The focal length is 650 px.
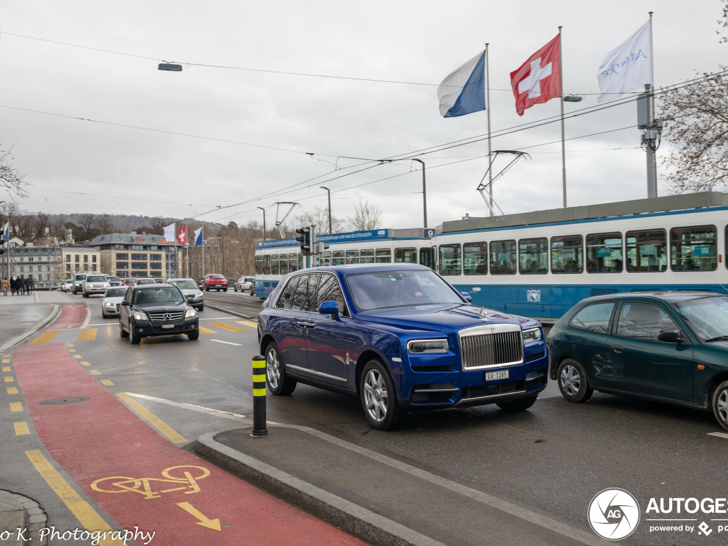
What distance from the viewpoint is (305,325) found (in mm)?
8964

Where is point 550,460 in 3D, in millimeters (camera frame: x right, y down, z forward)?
(1735, 1747, 6058)

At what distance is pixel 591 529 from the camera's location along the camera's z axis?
4.39 m

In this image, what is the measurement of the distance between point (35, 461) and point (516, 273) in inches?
645

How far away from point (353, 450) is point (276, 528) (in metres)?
1.81

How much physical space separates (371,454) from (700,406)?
3.68 m

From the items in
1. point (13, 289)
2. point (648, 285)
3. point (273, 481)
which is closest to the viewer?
point (273, 481)

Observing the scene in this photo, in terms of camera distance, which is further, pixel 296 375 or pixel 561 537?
pixel 296 375

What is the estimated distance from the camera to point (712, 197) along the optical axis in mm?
15090

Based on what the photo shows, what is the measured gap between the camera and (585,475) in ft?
18.3

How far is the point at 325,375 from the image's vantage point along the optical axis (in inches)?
335

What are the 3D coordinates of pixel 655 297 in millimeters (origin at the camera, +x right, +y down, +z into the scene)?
(3571, 306, 7950)

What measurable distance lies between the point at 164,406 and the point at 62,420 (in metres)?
1.33

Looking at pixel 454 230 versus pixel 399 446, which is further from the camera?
pixel 454 230

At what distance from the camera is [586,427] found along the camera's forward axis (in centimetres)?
732

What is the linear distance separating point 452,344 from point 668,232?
1122 centimetres

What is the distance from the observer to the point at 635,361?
7792 mm

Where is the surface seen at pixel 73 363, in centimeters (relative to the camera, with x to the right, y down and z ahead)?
(-651, 204, 1484)

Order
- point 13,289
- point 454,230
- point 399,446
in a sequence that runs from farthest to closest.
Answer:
1. point 13,289
2. point 454,230
3. point 399,446

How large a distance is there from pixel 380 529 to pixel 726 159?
23766 millimetres

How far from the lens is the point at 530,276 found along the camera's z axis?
20177 mm

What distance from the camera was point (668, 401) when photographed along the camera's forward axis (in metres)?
7.40

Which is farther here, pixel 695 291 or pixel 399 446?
pixel 695 291
